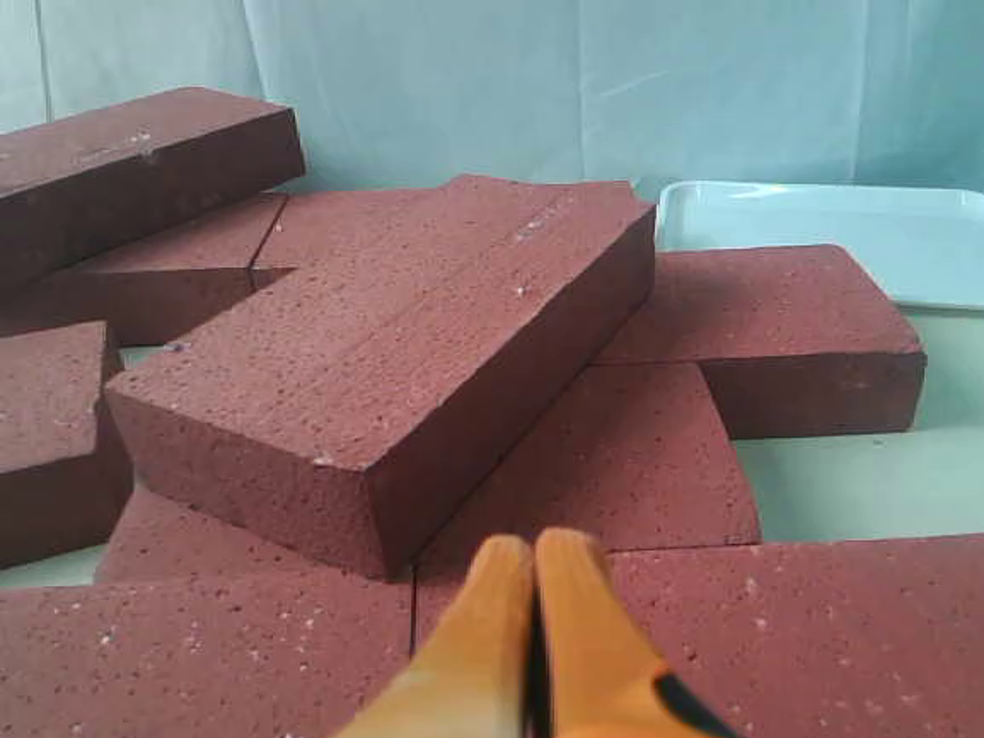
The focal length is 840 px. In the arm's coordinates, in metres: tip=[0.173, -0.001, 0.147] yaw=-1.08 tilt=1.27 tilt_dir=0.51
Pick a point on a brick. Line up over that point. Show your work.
Brick: pixel (65, 472)
Where the gripper would land: below the picture
Gap right in the picture ≈ -0.204 m
Gap up in the picture ≈ 0.181 m
Picture right, in the arm's axes = (cos(yaw), sin(yaw)) = (cos(-1.08), sin(-1.08)) = (0.471, -0.882)
Picture up, in the arm's axes = (-sin(yaw), cos(yaw)) = (0.882, 0.471)
Move = gap right × picture right + gap up × picture up = -0.204 × (0.471, -0.882) + 0.181 × (0.882, 0.471) = (0.064, 0.265) m
Target = tip + move = (0.173, -0.001) + (0.064, 0.265) = (0.237, 0.264) m
Length of the move = √(0.064² + 0.265²) = 0.273 m
Lined up to begin with (within 0.02 m)? 0.273 ≥ 0.02, so no
